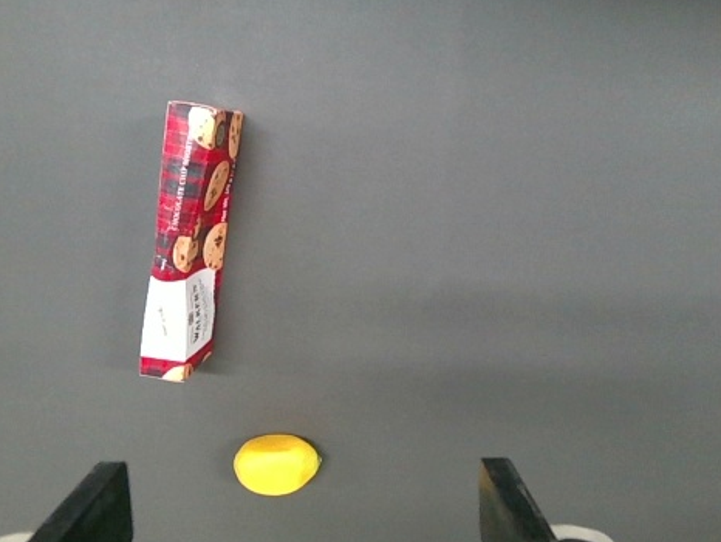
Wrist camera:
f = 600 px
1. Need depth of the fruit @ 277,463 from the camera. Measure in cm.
56.0cm
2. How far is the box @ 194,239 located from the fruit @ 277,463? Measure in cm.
22.7cm
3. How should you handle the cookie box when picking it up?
Grip it gently across its narrow sides so the carton and the cookies inside aren't crushed.
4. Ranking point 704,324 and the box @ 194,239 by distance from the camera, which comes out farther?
Point 704,324
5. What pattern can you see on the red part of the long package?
A tartan plaid pattern
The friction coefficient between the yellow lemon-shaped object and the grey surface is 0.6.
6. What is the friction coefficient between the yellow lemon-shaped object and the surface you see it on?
0.6
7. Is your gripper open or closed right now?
Your gripper is open, with its two fingers spread wide apart.
